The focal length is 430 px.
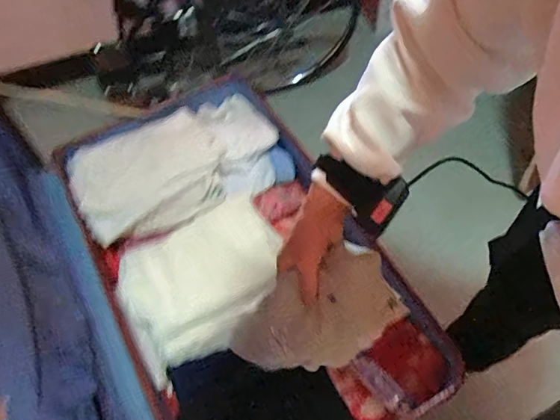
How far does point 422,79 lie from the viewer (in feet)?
1.346

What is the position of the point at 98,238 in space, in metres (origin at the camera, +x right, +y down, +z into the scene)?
(-0.337, 0.052, 0.807)

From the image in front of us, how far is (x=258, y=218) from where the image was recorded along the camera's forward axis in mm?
865

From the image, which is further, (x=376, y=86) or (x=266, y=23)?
(x=266, y=23)

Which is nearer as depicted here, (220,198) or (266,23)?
(220,198)

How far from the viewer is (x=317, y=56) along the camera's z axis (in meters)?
1.858

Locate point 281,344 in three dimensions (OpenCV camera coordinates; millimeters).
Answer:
(2, 161, 523)

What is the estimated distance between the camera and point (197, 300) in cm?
76.6

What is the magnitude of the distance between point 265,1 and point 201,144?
0.857 meters

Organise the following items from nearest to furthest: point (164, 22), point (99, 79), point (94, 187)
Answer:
point (94, 187) → point (164, 22) → point (99, 79)

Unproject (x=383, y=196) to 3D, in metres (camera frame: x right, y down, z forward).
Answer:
(0.113, -0.014, 0.471)

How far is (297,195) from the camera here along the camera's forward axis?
904 mm

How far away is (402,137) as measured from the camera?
1.448 ft

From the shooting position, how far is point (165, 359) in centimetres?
74.0

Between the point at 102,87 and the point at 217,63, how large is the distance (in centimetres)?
45.0

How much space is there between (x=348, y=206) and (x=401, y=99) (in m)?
0.125

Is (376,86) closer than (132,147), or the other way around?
(376,86)

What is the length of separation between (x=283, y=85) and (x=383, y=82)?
1.418 m

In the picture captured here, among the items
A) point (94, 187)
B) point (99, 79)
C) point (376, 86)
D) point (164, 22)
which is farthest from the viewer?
point (99, 79)

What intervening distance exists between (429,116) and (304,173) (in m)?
0.501

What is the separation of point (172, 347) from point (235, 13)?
1.106 metres

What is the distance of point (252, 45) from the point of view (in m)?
1.568

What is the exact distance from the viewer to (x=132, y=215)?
0.812 m
